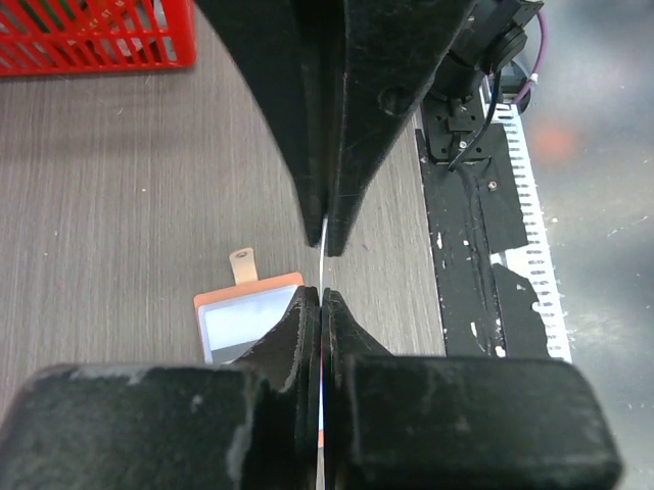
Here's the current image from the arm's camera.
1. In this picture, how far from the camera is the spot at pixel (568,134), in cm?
46.6
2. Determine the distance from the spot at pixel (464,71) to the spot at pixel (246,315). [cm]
32.3
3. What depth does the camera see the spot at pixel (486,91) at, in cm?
47.1
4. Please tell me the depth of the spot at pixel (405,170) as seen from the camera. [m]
0.436
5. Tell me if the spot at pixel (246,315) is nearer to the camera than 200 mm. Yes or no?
No
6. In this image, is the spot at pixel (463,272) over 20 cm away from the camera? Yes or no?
Yes
